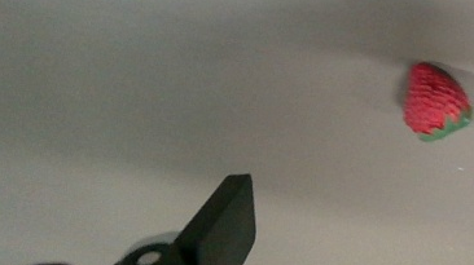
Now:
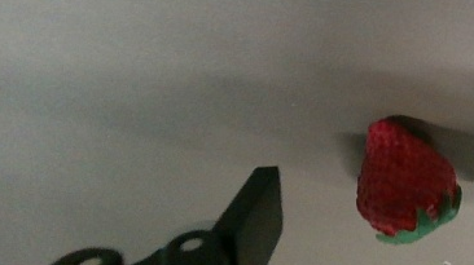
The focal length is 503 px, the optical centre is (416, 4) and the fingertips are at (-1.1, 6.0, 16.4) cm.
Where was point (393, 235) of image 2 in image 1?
[427, 133]
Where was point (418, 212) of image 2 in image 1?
[445, 113]
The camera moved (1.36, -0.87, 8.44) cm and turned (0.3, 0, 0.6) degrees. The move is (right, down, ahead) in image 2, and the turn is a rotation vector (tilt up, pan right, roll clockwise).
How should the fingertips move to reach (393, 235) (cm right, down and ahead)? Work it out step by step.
Same point in image 1: (427, 133)
Lens distortion: small
With the camera's turn undone = (427, 133) rotated by (-0.3, 0, -0.6) degrees = (428, 136)
Disparity in y = 136 - 235 = -99 px
Pixels from centre = 136 - 4 = 132 px
Depth = (focal length · move down - pixels from centre · move ahead) / disparity = (503 · (-0.87) - 132 · 8.44) / (-99) = (-437.61 - 1114.08) / (-99) = -1551.69 / (-99) = 15.7 cm
Right of the camera = (x - centre x) · depth / focal length = (393 - 416) · 15.7 / 503 = -0.7 cm
Down from the camera = (y - centre y) · depth / focal length = (235 - 4) · 15.7 / 503 = 7.2 cm
Offset = (right, down, depth) - fingertips = (-0.7, 7.2, 15.7) - (-1.1, 6.0, 16.4) = (0.4, 1.2, -0.7) cm
If I closed now, would that point be between the fingertips? maybe
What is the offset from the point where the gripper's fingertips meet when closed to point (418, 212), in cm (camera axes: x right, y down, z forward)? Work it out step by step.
Same point in image 1: (445, 113)
Lens distortion: small
With the camera's turn undone = (445, 113) rotated by (-0.3, 0, -0.6) degrees = (446, 115)
Disparity in y = 115 - 212 = -97 px
Pixels from centre = 115 - 4 = 111 px
Depth = (focal length · move down - pixels from centre · move ahead) / disparity = (503 · (-0.87) - 111 · 8.44) / (-97) = (-437.61 - 936.84) / (-97) = -1374.45 / (-97) = 14.2 cm
Right of the camera = (x - centre x) · depth / focal length = (418 - 416) · 14.2 / 503 = 0.1 cm
Down from the camera = (y - centre y) · depth / focal length = (212 - 4) · 14.2 / 503 = 5.9 cm
Offset = (right, down, depth) - fingertips = (0.1, 5.9, 14.2) - (-1.1, 6.0, 16.4) = (1.2, -0.1, -2.2) cm
If I closed now, would that point be between the fingertips? yes
